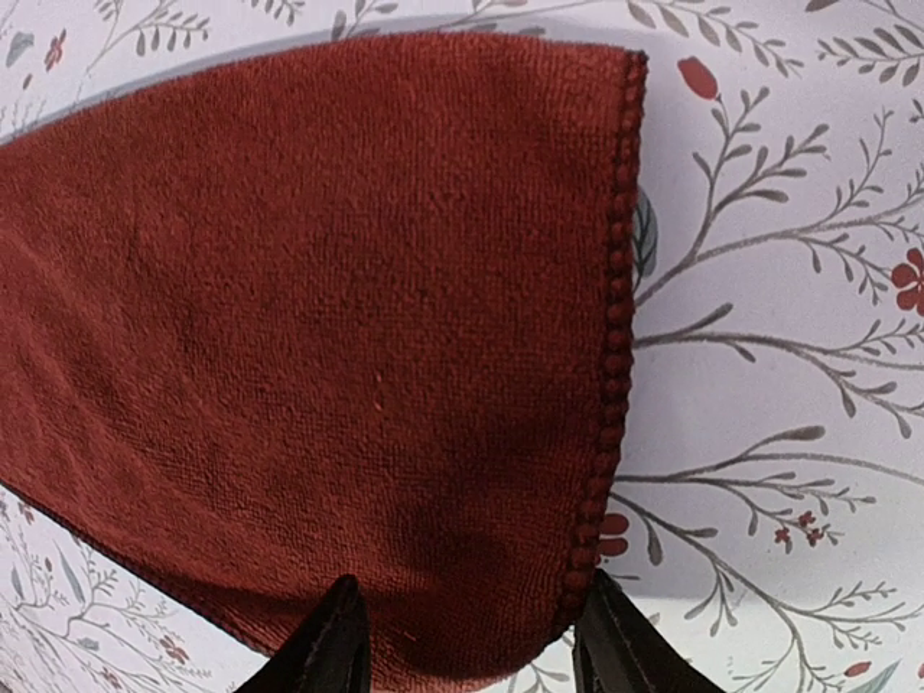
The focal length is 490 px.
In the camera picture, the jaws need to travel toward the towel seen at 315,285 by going up.
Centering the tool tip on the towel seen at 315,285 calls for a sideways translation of 31mm left.
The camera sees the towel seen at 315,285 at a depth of 97mm.
